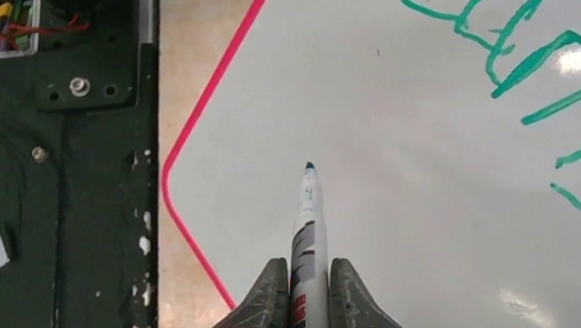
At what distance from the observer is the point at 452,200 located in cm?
21.2

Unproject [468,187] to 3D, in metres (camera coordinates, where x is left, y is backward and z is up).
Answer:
(-0.068, -0.206, -0.009)

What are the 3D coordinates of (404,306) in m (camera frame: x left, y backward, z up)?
(-0.051, -0.240, -0.063)

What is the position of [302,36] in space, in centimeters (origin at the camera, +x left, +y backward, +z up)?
(-0.6, -24.9, 5.6)

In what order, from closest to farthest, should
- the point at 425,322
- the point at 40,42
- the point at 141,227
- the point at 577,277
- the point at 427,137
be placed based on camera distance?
1. the point at 577,277
2. the point at 427,137
3. the point at 425,322
4. the point at 141,227
5. the point at 40,42

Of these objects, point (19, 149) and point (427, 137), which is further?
point (19, 149)

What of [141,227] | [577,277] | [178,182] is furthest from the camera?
[141,227]

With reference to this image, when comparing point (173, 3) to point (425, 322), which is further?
point (173, 3)

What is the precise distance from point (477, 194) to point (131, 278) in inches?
9.54

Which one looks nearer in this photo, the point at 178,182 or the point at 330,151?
the point at 330,151

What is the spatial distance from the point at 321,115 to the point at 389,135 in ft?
0.12

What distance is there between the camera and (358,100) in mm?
234

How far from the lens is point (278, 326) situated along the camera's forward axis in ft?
0.30

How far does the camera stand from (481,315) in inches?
8.47

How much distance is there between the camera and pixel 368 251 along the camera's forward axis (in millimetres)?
248

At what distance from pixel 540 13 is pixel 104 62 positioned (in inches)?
12.22

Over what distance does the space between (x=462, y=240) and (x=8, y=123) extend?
1.083 ft

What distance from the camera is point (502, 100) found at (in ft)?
0.62

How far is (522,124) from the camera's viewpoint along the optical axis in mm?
187

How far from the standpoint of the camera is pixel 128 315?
0.35 metres

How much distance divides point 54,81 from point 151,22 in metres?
0.08

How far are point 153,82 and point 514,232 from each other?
287 mm

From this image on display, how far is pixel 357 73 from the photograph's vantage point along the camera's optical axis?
23.1 cm
